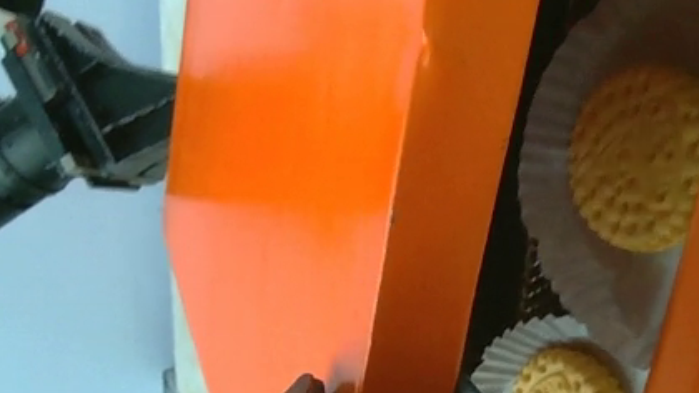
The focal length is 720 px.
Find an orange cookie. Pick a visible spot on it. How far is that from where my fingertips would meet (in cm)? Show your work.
Where the fingertips would meet: at (383, 387), depth ≈ 14.9 cm
Orange cookie: at (639, 140), depth ≈ 18.9 cm
Ahead = object depth − fingertip depth = 18.9 − 14.9 = 4.0 cm
Right of the fingertips ≈ 6.6 cm
Down from the fingertips ≈ -5.9 cm
Distance = √(ahead² + right² + down²) = √(4.0² + 6.6² + (-5.9)²) = 9.7 cm
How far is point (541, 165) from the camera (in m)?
0.221
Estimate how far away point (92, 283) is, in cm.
82.9
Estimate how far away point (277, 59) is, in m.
0.191
